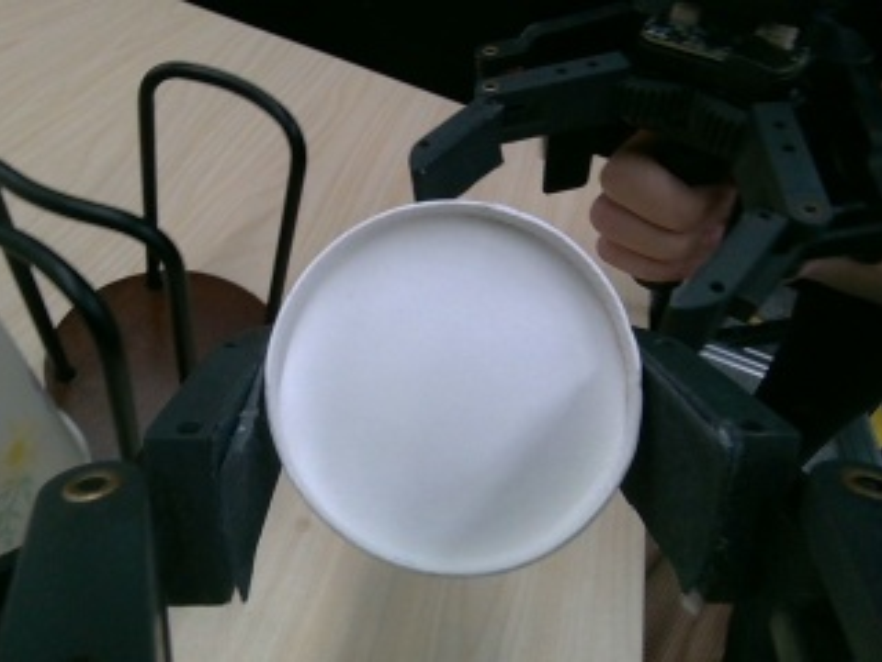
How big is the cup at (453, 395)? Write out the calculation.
Physical size ~ 5.1 cm
Opposite edges: (453, 202), (453, 575)
Size in pixels = 575 - 202 = 373 px
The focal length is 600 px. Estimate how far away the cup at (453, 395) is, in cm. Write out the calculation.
Distance = focal length * physical size / size in pixels = 600 * 5.1 / 373 = 8.2 cm
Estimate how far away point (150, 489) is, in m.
0.068
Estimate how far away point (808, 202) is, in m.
0.141
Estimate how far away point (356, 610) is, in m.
0.232
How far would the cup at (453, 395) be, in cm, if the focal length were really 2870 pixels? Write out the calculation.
Distance = focal length * physical size / size in pixels = 2870 * 5.1 / 373 = 39.2 cm
